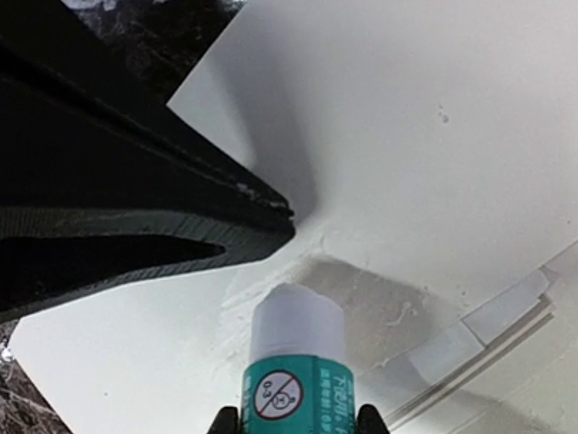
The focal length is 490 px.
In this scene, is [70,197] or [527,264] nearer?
[70,197]

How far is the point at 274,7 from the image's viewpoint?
10.4 cm

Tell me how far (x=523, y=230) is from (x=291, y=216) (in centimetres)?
4.9

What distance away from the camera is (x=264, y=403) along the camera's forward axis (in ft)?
0.28

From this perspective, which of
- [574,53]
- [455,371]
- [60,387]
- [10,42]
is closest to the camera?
[10,42]

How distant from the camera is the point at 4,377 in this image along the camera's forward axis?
177 millimetres

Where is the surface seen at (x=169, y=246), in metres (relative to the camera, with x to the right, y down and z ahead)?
(-0.025, 0.006, 0.100)

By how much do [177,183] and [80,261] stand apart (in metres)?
0.03

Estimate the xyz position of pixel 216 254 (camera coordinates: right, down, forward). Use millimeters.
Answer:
(-15, 8, 101)

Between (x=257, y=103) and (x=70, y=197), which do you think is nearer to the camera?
(x=70, y=197)

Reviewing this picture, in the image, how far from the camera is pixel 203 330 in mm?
128

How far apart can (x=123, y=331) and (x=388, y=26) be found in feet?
0.37

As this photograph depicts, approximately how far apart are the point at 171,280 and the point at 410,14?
89mm

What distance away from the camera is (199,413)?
13.6 centimetres

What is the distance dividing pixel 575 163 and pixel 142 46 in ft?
0.35

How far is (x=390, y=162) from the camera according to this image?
4.00 inches

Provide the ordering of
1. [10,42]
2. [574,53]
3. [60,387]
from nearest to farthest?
[10,42] → [574,53] → [60,387]

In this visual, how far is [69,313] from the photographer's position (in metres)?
0.15

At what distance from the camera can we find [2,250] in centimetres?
9.0

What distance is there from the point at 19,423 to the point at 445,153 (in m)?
0.20

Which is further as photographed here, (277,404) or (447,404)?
(447,404)

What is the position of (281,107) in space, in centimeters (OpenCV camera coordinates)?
(-0.2, -2.4, 10.8)

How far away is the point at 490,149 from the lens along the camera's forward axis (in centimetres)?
9.4
